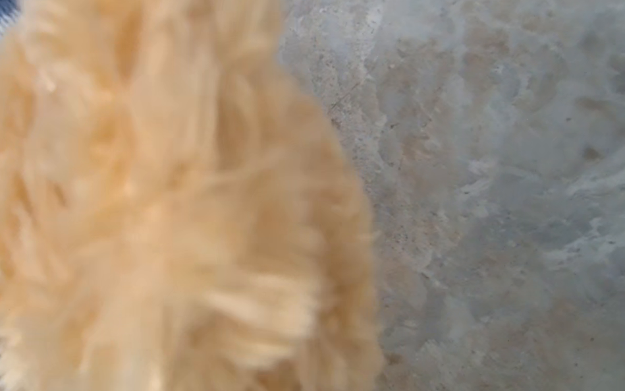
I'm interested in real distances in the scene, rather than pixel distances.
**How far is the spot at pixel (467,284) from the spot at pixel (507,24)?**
10.0cm

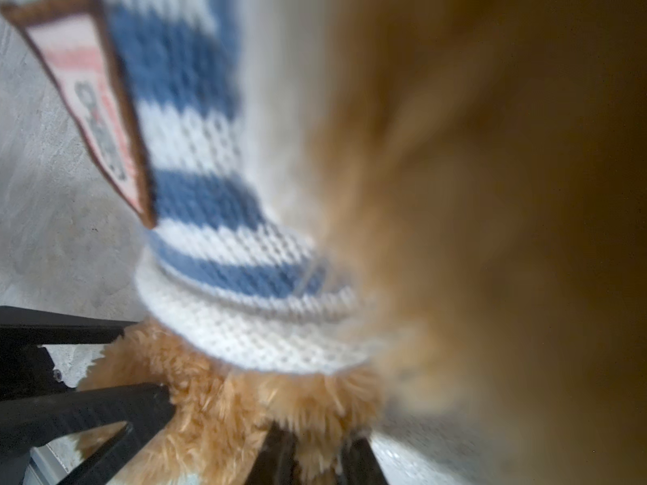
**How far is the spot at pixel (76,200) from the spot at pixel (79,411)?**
23.1cm

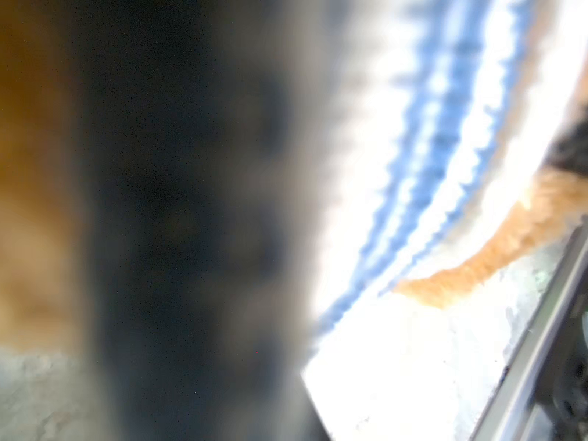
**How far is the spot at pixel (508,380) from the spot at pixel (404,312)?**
10.0cm

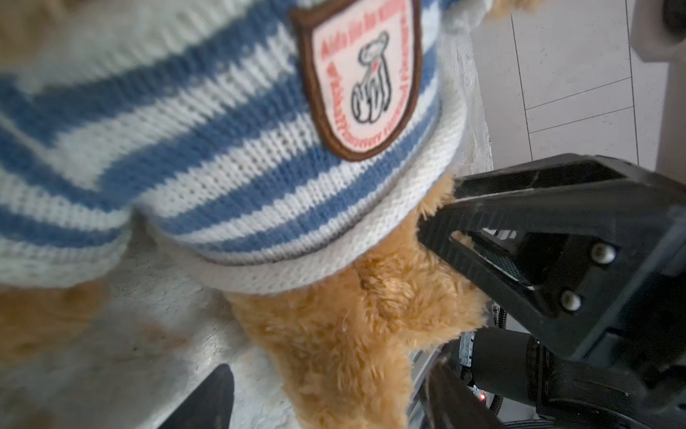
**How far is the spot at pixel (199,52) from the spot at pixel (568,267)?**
13.8cm

